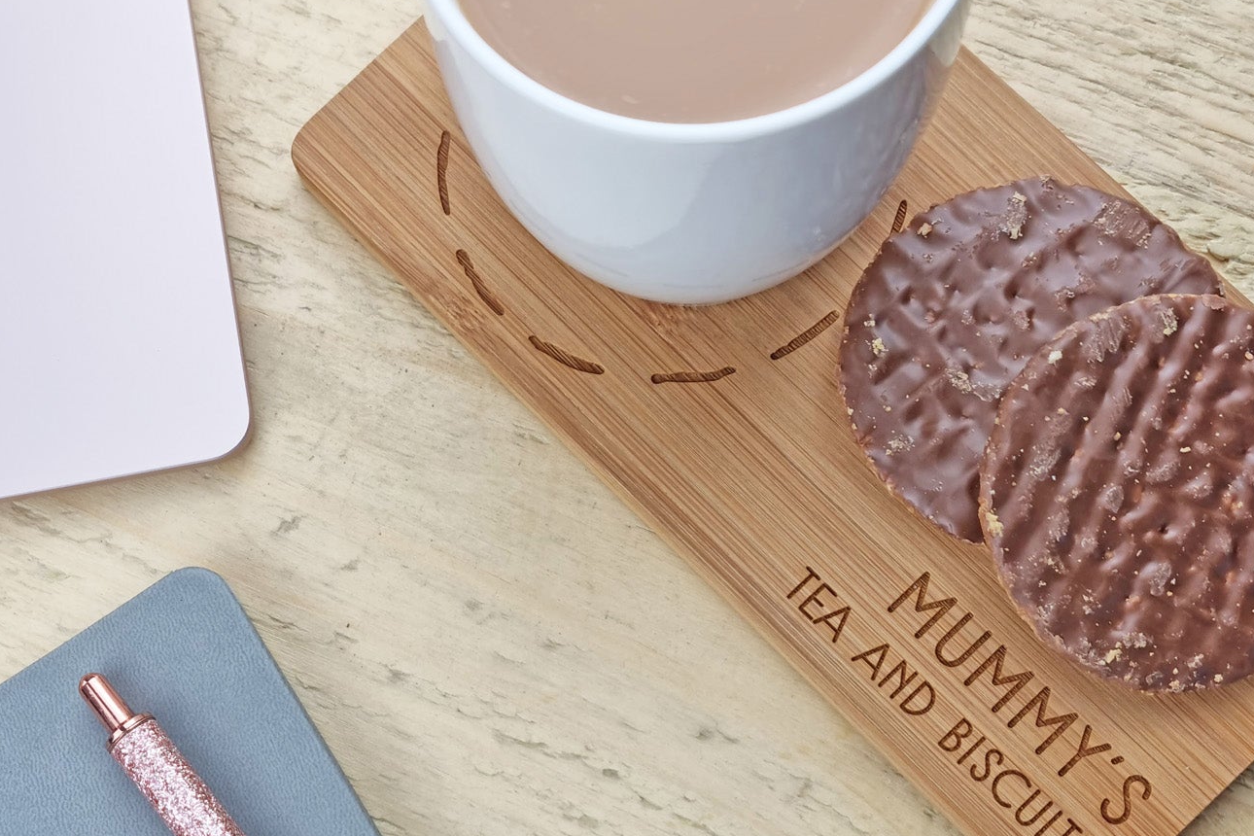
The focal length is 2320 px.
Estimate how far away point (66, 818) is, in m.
0.421
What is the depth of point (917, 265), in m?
0.426
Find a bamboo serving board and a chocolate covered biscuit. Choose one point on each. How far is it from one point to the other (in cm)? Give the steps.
Bamboo serving board: at (828, 514), depth ≈ 42.6 cm
Chocolate covered biscuit: at (1178, 493), depth ≈ 41.9 cm
Offset in the image plane ≈ 6.3 cm
Depth offset = 42.6 - 41.9 = 0.7 cm
Total distance = sqrt(offset in the image plane^2 + depth offset^2) = sqrt(6.3^2 + 0.7^2) = 6.3 cm
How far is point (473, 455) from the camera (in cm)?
44.3
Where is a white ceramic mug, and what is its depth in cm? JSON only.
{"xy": [564, 141], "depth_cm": 35.0}
